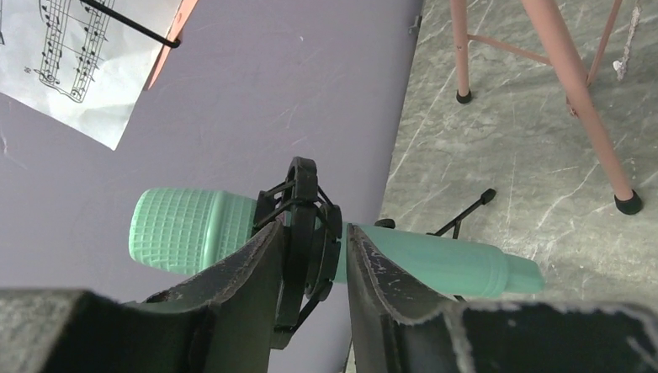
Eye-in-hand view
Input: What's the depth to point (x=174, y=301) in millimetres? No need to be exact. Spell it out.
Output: Seventy-two millimetres.
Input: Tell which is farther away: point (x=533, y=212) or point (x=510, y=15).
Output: Point (x=510, y=15).
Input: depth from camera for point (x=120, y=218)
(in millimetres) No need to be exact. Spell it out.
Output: Three hundred forty-one millimetres.
